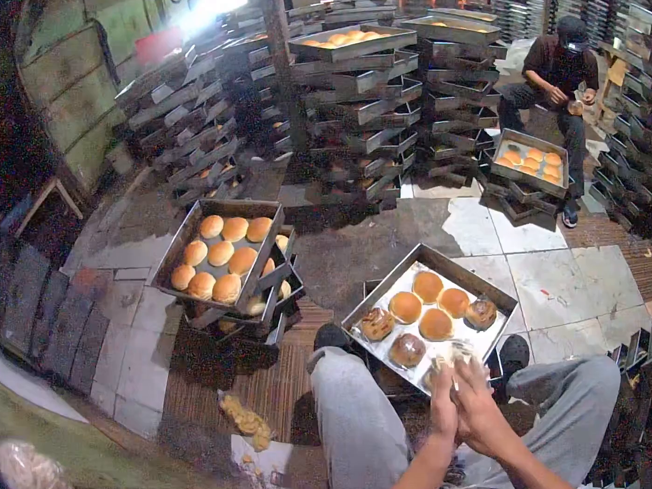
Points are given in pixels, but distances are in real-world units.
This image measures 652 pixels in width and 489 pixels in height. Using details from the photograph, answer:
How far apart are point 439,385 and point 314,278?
0.923m

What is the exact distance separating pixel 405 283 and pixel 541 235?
815 mm

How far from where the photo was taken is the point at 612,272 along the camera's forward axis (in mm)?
848

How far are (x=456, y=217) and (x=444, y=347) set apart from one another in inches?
39.88

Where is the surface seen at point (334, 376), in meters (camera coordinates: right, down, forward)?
(0.008, 0.235, 0.473)

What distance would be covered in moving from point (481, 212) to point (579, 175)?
0.648 m

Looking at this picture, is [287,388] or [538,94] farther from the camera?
[538,94]

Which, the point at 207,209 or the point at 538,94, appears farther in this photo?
the point at 538,94

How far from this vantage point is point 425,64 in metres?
0.979

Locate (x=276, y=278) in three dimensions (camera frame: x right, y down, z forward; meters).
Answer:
(-0.176, 0.119, 0.995)

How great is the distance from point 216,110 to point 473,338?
1509 millimetres

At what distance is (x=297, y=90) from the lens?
128.2 centimetres

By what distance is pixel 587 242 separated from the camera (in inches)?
39.41

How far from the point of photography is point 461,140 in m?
1.265

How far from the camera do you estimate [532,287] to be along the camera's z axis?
985 mm

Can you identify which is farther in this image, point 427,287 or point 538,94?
point 538,94

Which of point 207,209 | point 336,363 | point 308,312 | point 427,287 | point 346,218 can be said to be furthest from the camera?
point 346,218

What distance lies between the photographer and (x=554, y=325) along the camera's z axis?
0.849 meters

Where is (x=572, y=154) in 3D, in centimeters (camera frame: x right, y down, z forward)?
(126.2, -49.0, 102.8)

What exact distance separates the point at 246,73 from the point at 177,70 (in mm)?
498

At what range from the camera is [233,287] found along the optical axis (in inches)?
32.92

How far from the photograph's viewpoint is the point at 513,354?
77.9 centimetres

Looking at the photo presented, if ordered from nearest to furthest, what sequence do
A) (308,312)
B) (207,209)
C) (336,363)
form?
(336,363) → (207,209) → (308,312)
